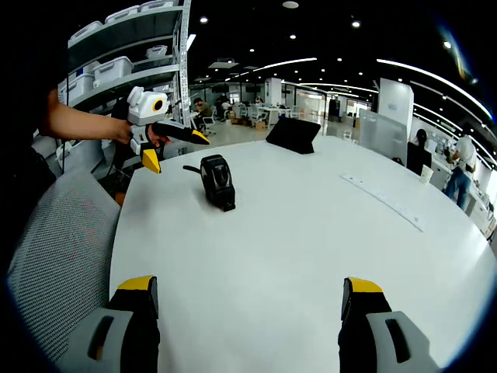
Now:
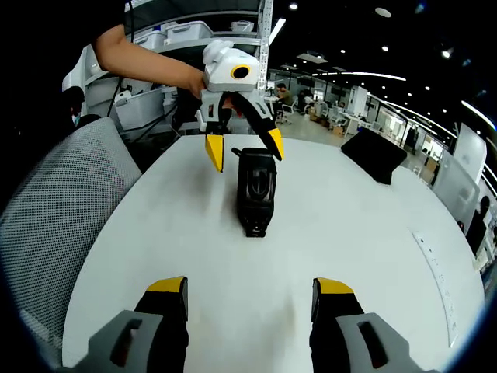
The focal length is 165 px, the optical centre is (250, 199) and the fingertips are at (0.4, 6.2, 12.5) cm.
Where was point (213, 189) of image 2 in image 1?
[186, 196]
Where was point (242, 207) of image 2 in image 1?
[215, 194]
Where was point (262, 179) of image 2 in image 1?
[223, 171]
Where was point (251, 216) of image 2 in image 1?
[222, 198]
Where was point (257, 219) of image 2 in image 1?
[227, 198]
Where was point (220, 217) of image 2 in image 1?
[201, 208]
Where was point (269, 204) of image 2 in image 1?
[230, 187]
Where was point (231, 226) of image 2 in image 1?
[211, 210]
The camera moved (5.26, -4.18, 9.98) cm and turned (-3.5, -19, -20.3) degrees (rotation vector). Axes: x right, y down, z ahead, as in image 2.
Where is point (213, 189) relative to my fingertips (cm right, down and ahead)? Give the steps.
Same point in image 1: (186, 196)
Lens distortion: too large to triangulate
Depth by eye: about 27.6 cm
Right of the camera: about -6.2 cm
Down from the camera: about -1.5 cm
Offset = (right, down, depth) - fingertips = (-6.2, -1.5, 27.6) - (0.4, 6.2, 12.5) = (-6.6, -7.7, 15.1) cm
Would closing now pinch that exact spot? no
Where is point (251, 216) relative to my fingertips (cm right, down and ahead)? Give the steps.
Same point in image 1: (222, 198)
Lens distortion: small
Without the rotation = (222, 198) rotated by (3.5, 19, 20.3) degrees = (280, 188)
Shift in x = 280 - 251 = 29 px
Pixels from centre = 280 - 250 = 30 px
Depth = (focal length * move right - pixels from centre * move ahead) / shift = (165 * 5.26 - 30 * 9.98) / 29 = (867.9 - 299.4) / 29 = 568.5 / 29 = 19.6 cm
Right of the camera = (x - centre x) * depth / focal length = (251 - 250) * 19.6 / 165 = 0.1 cm
Down from the camera = (y - centre y) * depth / focal length = (216 - 199) * 19.6 / 165 = 2.0 cm
Offset = (right, down, depth) - fingertips = (0.1, 2.0, 19.6) - (0.4, 6.2, 12.5) = (-0.3, -4.2, 7.1) cm
Would closing now pinch that exact spot? no
